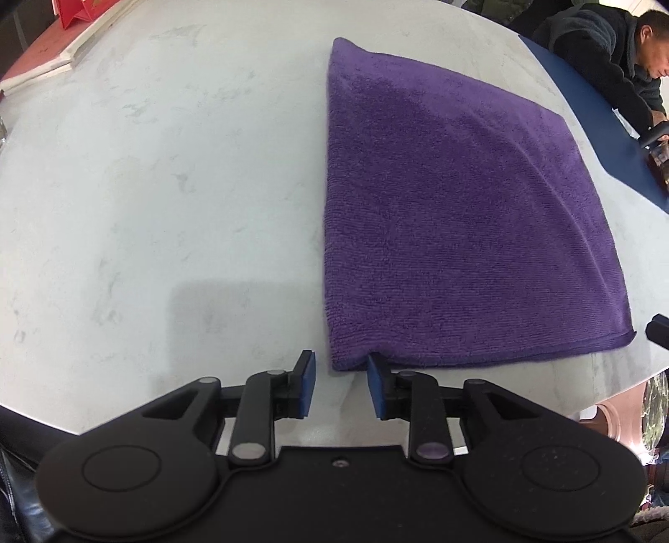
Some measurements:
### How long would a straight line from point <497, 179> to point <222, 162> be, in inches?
8.7 inches

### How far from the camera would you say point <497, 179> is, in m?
0.236 meters

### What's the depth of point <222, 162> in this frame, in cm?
19.4 centimeters

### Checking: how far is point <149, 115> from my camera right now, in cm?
19.4 centimeters

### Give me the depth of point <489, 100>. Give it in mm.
280 millimeters

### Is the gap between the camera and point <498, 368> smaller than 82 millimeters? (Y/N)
N

